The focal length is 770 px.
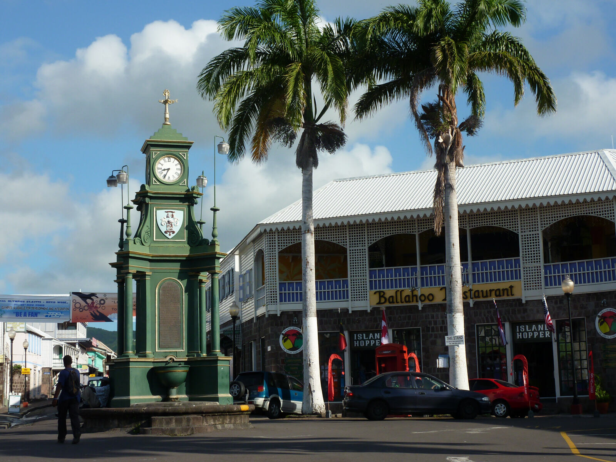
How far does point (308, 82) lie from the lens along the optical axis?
24172mm

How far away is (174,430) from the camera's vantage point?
15227 millimetres

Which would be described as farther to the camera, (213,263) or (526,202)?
(526,202)

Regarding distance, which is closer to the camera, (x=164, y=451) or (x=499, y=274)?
(x=164, y=451)

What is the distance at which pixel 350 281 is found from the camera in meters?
30.3

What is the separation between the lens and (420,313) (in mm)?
29547

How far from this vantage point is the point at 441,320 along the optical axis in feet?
95.9

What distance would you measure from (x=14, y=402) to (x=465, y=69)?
76.7ft

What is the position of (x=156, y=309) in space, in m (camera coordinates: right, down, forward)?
(-3.64, 1.88, 18.34)

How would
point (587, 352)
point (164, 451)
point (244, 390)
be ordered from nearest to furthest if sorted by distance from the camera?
point (164, 451), point (244, 390), point (587, 352)

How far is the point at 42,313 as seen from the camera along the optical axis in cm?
4425

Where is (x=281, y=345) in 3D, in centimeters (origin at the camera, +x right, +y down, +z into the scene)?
(-104, 452, 3023)

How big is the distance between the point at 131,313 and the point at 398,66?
12.3 meters

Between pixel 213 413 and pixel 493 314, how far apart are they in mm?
15233

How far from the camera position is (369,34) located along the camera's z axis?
23.2m

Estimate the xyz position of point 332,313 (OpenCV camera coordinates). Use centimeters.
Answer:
(97, 328, 3044)

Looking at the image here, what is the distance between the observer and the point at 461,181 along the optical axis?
106ft

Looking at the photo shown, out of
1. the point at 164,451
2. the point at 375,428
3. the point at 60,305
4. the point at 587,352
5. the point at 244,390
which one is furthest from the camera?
the point at 60,305

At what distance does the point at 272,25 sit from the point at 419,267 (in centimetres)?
1122

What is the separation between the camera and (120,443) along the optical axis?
1350 cm

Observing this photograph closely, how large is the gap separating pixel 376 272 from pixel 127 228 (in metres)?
13.9

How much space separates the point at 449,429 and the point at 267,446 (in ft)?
15.8

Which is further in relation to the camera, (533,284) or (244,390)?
(533,284)
